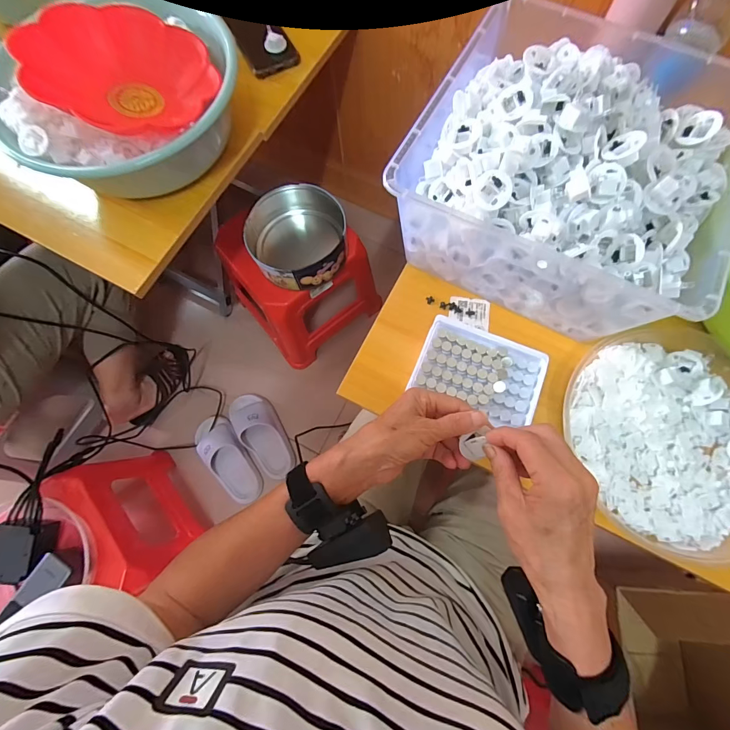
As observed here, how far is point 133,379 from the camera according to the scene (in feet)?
2.815

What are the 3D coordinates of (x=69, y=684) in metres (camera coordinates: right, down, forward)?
(-0.145, 0.157, 0.179)

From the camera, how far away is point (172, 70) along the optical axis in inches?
18.81

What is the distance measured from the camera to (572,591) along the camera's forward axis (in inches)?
9.33

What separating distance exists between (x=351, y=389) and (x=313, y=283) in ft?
1.173

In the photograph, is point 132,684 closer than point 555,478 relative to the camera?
Yes

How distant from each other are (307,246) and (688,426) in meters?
0.708

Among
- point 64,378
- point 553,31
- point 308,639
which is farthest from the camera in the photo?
point 64,378

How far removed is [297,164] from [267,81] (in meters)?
0.492

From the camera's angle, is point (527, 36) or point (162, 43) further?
point (162, 43)

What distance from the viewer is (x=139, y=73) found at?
48.5 cm

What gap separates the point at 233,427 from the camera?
34.53 inches

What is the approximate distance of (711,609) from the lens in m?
0.613

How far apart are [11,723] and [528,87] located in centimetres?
54.3

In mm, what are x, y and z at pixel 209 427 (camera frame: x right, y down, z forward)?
(-383, 154, 897)

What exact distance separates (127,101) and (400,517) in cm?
65.4

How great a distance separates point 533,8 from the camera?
0.391 meters

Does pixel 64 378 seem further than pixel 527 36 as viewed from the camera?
Yes

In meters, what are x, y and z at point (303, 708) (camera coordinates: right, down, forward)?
(-0.029, 0.163, 0.172)

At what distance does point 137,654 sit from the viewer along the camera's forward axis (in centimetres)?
21.2

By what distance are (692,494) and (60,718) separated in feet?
1.692

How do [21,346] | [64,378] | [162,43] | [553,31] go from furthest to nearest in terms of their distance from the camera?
[64,378]
[21,346]
[162,43]
[553,31]

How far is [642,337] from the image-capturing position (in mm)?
425
